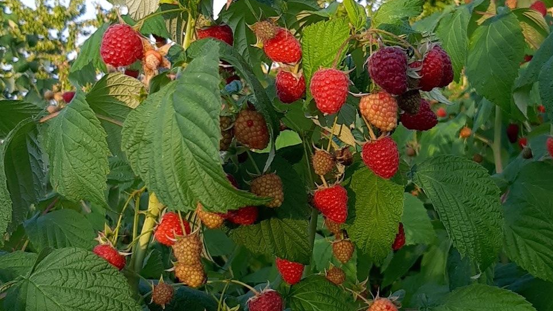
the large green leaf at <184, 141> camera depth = 510 mm
